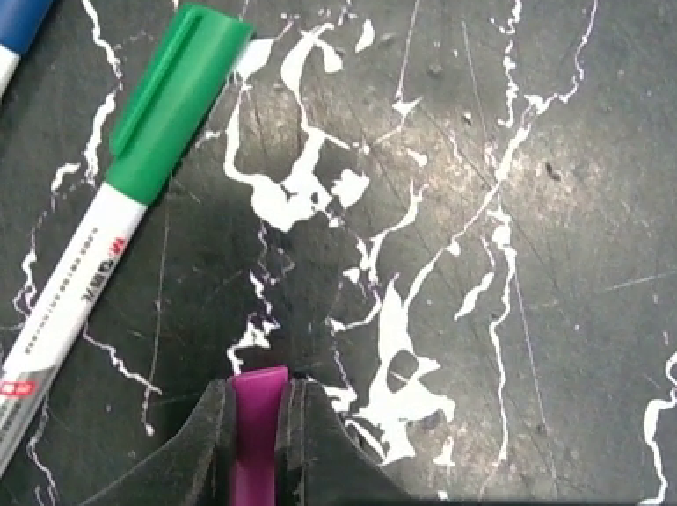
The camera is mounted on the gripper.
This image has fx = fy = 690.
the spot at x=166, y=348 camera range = 15 centimetres.
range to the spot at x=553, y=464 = 16 centimetres.
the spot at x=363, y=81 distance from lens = 15 centimetres.
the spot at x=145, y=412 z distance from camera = 15 centimetres.
